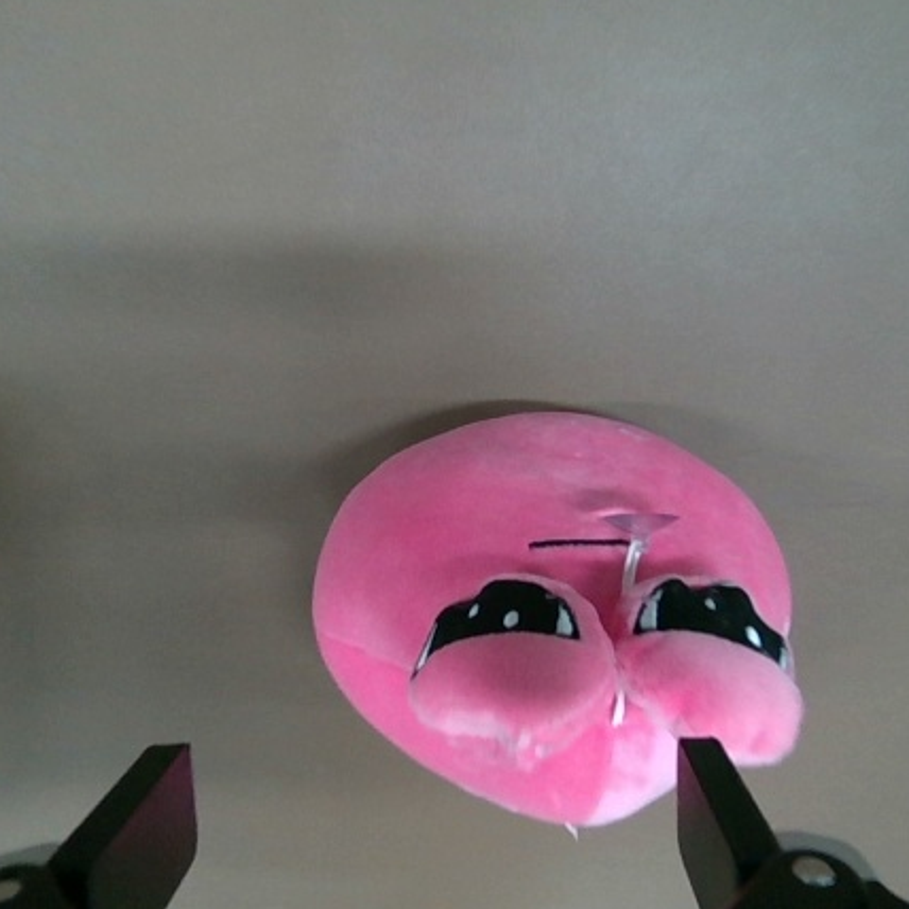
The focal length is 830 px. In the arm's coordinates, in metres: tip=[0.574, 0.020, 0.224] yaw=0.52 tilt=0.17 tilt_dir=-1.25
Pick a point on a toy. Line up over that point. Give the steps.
Toy: at (551, 599)
Going straight down, the gripper lands at: (466, 545)
Offset right in the picture ≈ 0.026 m
Offset up in the picture ≈ -0.001 m
Picture right, in the arm's axes = (cos(yaw), sin(yaw)) = (cos(0.52), sin(0.52)) = (0.868, 0.497)
Picture up, in the arm's axes = (-sin(yaw), cos(yaw)) = (-0.497, 0.868)
Move = offset right * picture right + offset up * picture up = 0.026 * (0.868, 0.497) + (-0.001) * (-0.497, 0.868) = (0.023, 0.012) m
New position = tip + move = (0.574, 0.020) + (0.023, 0.012) = (0.597, 0.032) m
Distance to move = sqrt(0.023^2 + 0.012^2) = 0.026 m
Already lined up (within 0.02 m)? 0.026 >= 0.02, so no
